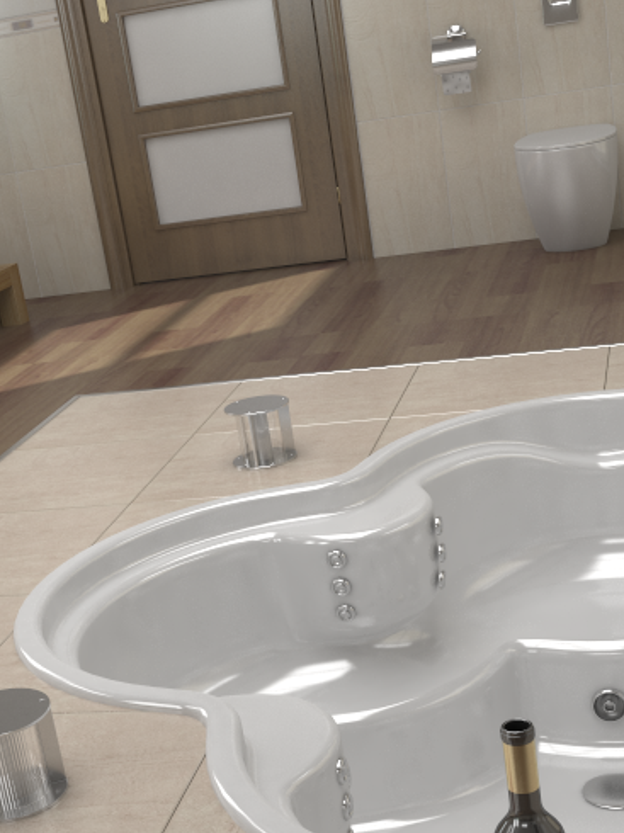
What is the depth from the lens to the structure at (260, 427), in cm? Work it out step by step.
Edges: (254, 397), (268, 467)
Actual size across the line of sight ≈ 16.3 cm
Size in the image = √((268 - 254)² + (467 - 397)²) = 71 px
Focal length ≈ 1510 px
Depth = focal length · actual size / size in the image = 1510 · 16.3 / 71 = 346.7 cm
